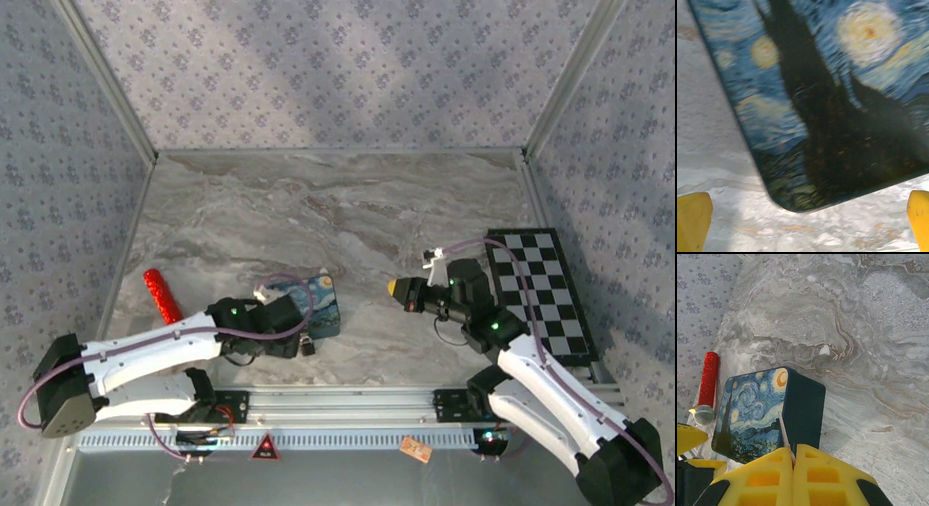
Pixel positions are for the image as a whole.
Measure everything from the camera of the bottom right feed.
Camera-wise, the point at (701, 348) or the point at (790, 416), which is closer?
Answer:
The point at (790, 416).
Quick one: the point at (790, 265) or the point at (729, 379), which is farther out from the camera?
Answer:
The point at (790, 265).
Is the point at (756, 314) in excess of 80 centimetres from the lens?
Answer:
No.
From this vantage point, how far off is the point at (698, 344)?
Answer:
71.9 centimetres.
